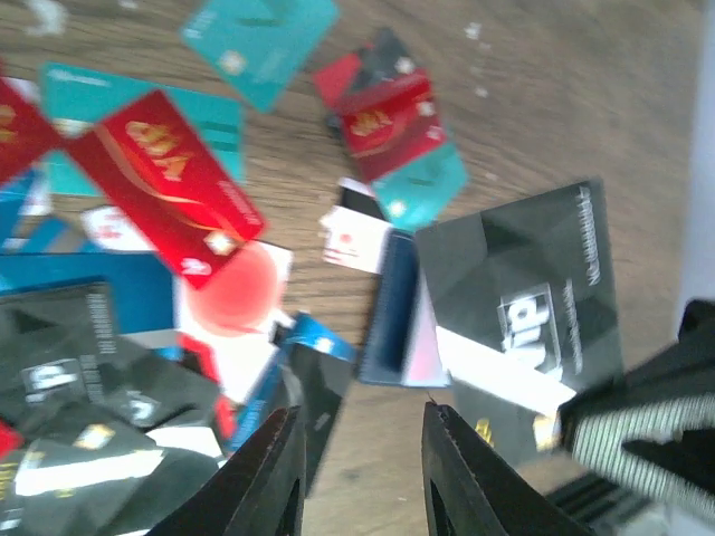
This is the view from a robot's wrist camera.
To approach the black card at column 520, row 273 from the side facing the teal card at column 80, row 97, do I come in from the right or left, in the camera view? left
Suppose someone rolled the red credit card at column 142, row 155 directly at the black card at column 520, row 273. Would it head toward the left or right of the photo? right
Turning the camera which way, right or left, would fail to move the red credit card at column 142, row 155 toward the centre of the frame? right
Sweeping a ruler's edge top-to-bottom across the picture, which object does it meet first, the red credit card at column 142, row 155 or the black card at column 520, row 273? the red credit card
